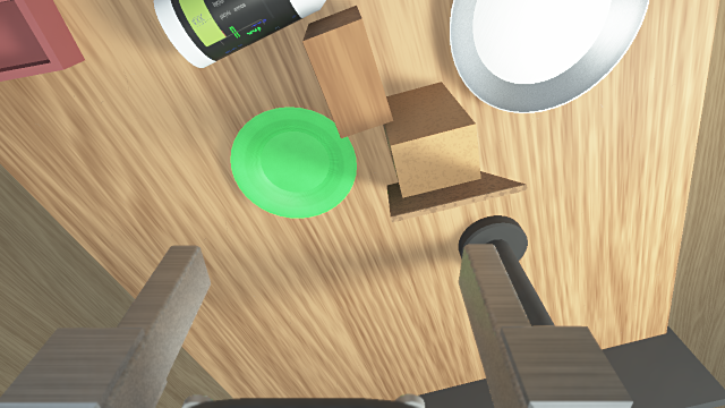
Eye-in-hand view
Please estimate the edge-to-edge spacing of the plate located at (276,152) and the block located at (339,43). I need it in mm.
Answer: Approximately 14 mm.
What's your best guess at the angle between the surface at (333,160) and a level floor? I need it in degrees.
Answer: Approximately 26°.
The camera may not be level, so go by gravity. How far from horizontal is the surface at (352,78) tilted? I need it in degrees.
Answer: Approximately 0°.
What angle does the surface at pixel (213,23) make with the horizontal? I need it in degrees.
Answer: Approximately 8°.
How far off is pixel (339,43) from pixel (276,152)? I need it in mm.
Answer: Approximately 171 mm.
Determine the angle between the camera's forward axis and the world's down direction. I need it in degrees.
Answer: Approximately 34°.
